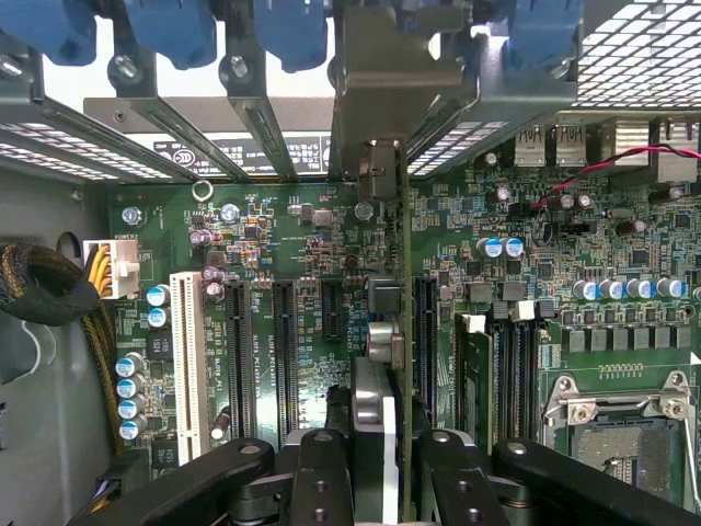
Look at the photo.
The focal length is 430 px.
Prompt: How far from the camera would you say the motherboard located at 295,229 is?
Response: 19.0 centimetres.

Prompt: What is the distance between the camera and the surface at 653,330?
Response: 20.0 centimetres.

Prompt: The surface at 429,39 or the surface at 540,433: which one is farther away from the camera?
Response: The surface at 540,433.

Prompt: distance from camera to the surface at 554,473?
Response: 8.7 centimetres.

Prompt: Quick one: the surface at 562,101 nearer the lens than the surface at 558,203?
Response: Yes.

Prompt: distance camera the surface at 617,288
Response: 19.4 centimetres.

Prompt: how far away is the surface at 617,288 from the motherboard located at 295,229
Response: 14.8 centimetres.

